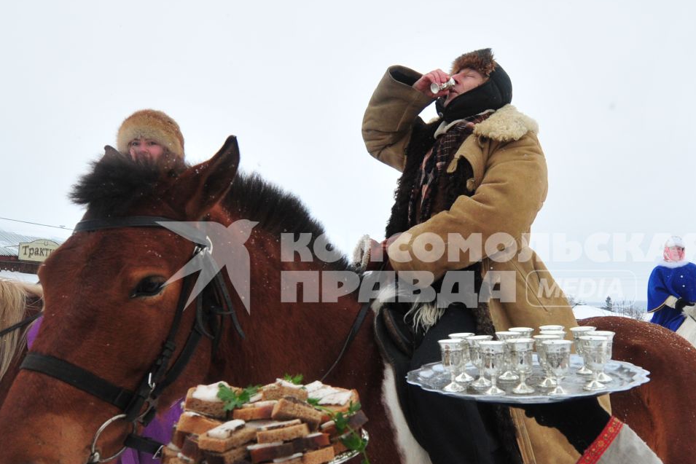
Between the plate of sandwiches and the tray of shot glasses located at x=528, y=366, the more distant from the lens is the tray of shot glasses.
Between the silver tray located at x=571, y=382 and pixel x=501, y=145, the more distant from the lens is pixel x=501, y=145.
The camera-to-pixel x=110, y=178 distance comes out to 1128 mm.
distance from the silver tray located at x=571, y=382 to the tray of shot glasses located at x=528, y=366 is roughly 71 mm
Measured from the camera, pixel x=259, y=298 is 1246 mm away.
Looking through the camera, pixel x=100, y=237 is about 1103 mm away.
